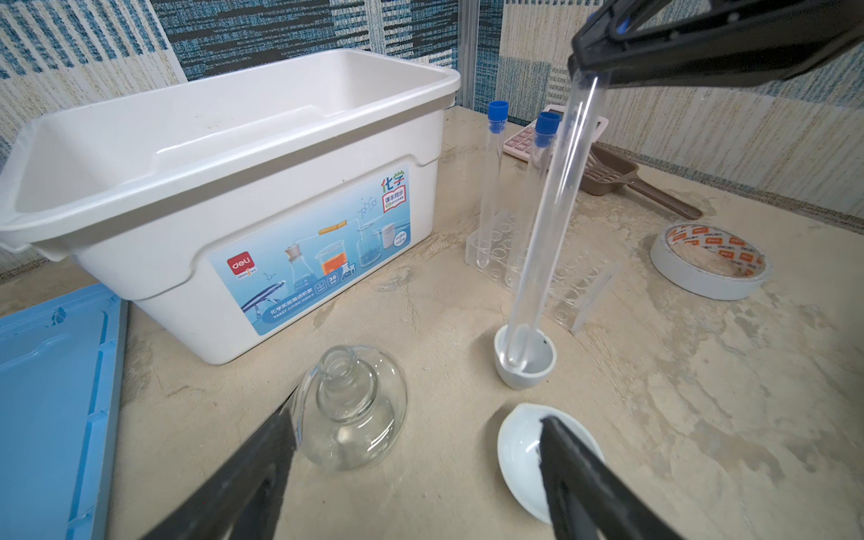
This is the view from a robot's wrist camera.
If you set aside whichever of the tape roll and the test tube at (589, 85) is farther from the camera, is the test tube what remains?
[A] yes
[B] no
Answer: A
If you rotated this photo by 180 degrees, would the tape roll be the higher of the two, compared with the test tube?
[A] no
[B] yes
Answer: B
